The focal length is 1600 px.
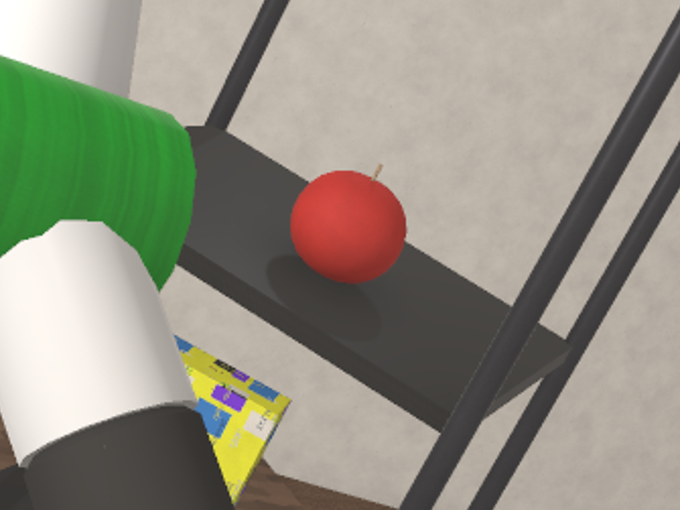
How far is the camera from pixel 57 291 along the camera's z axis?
0.398 metres

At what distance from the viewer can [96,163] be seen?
1.337ft

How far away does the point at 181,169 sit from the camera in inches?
16.66

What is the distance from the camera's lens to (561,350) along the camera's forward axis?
1020 millimetres

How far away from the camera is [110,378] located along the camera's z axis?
0.393 meters

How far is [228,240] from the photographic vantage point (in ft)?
2.942

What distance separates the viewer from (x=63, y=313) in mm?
396

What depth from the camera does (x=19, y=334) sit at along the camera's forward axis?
0.398 metres
